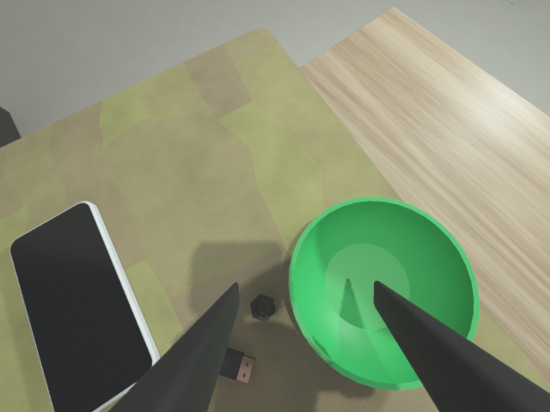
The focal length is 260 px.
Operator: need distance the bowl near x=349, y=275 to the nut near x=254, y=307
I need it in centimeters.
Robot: 7.1
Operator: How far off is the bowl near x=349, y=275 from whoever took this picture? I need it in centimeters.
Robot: 18.6
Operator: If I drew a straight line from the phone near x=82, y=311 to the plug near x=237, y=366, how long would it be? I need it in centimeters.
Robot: 12.0
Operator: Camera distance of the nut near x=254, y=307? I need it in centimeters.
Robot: 17.9
